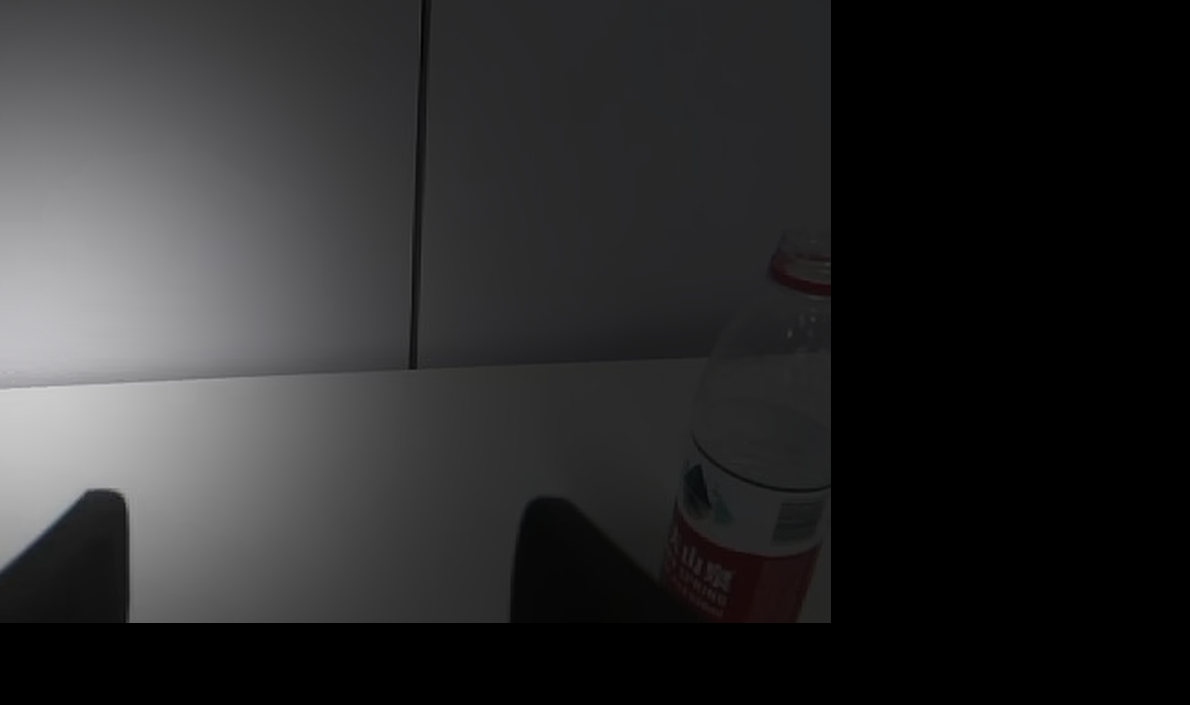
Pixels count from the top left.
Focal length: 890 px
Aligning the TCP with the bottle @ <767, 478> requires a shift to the right.
